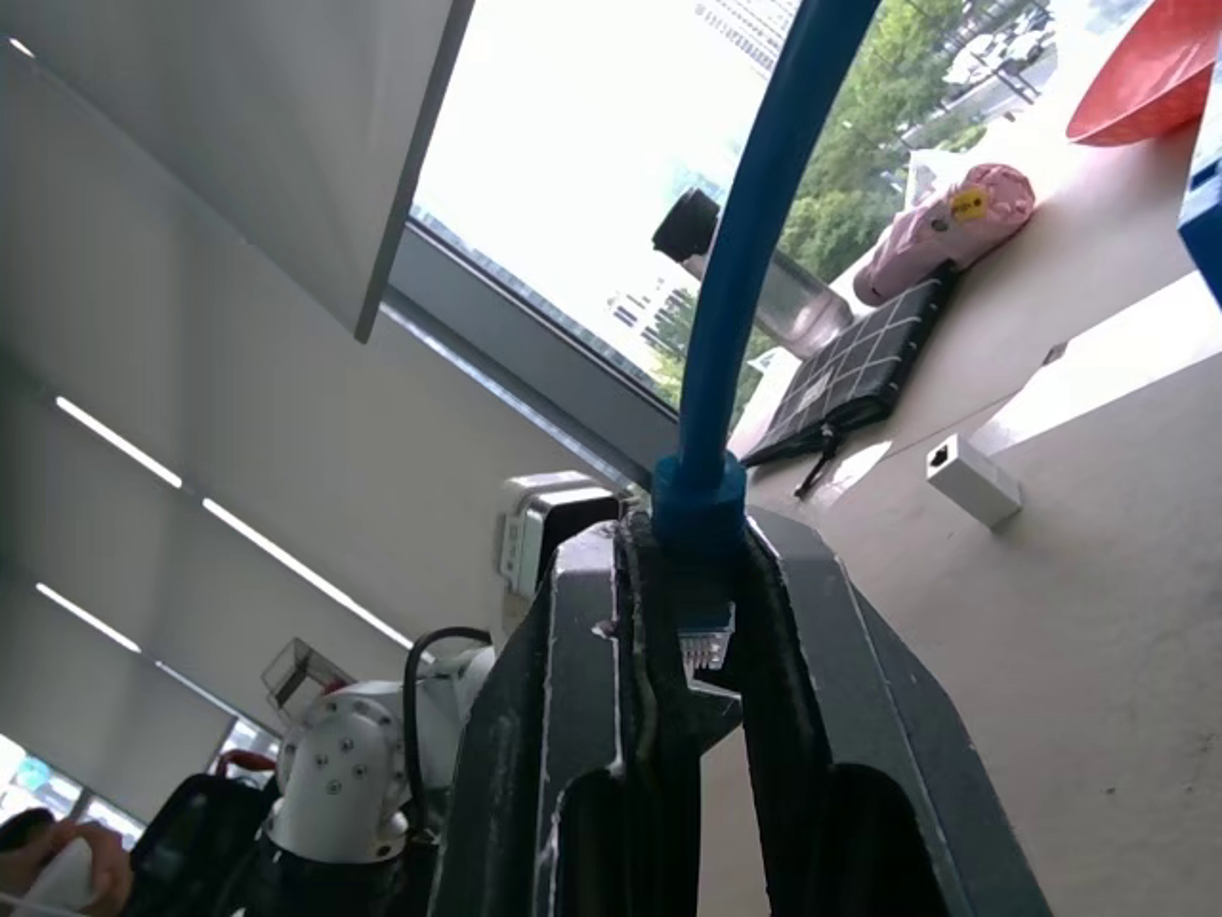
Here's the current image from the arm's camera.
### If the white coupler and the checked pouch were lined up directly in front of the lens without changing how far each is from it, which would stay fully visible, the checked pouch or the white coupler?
the white coupler

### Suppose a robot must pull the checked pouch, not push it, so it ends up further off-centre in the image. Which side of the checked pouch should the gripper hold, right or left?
right

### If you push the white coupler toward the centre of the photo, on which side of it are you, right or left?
right

